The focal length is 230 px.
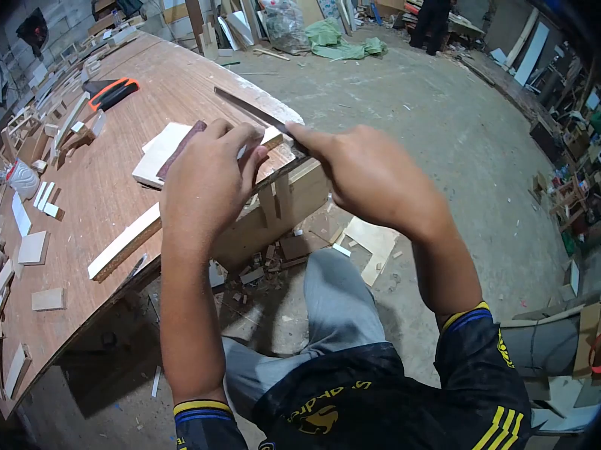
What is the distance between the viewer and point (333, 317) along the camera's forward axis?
0.56 m

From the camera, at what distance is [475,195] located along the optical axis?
122.1 cm

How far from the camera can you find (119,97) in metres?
0.34

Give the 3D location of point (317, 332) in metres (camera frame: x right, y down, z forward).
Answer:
(0.049, 0.289, 0.574)

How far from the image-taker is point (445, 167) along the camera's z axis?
129.2 cm

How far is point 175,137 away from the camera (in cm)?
24.4

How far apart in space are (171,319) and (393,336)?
950mm

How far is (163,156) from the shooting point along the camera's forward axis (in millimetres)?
229

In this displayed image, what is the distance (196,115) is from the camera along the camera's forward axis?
0.30m

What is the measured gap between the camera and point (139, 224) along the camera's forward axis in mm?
201

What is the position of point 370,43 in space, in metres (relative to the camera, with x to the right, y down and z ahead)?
(0.787, -1.990, 1.854)

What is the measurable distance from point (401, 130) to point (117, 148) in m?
1.60

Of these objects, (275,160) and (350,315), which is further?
(350,315)

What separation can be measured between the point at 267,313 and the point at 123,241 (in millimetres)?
784

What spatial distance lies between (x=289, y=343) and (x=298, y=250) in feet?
1.30

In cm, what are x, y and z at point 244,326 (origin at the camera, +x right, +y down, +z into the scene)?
(-22.6, 41.7, 86.2)

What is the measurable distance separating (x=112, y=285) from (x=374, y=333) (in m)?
0.57

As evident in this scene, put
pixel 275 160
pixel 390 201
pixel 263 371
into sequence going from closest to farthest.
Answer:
pixel 390 201
pixel 275 160
pixel 263 371

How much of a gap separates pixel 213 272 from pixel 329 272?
1.692ft

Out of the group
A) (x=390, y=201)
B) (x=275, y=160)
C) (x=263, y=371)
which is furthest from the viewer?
(x=263, y=371)

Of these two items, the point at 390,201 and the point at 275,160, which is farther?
the point at 275,160

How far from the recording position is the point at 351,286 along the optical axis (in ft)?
1.99
